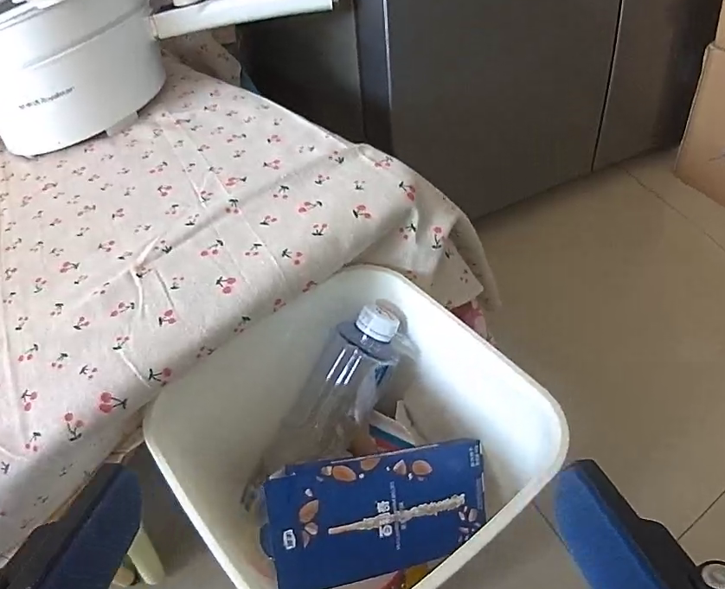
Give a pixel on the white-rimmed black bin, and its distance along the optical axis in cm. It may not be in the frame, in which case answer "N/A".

N/A

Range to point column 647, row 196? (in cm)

That's 88.5 centimetres.

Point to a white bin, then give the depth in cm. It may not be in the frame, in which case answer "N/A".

column 529, row 412, 33.8 centimetres

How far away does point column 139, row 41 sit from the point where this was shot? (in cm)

That's 48.5 centimetres.

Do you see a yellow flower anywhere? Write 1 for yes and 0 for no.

0

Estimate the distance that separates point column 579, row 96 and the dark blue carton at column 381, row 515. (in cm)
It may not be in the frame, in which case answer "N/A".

Estimated: 66.3 centimetres.

